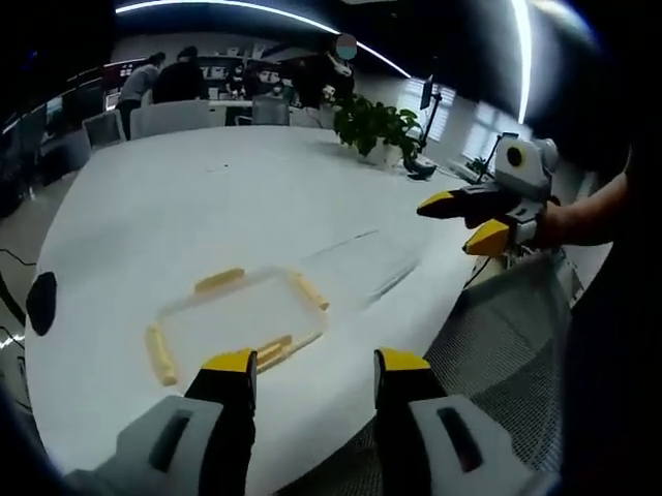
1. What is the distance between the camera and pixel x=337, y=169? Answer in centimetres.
Roughly 66.2 cm.
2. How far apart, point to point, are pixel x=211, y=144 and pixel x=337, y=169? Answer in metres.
The distance is about 0.469 m.
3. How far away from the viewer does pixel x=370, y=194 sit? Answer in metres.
I'd estimate 0.569 m.
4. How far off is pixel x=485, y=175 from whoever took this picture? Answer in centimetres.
243.6 cm.
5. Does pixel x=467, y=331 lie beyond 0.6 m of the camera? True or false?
False
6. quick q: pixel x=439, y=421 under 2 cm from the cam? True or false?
False
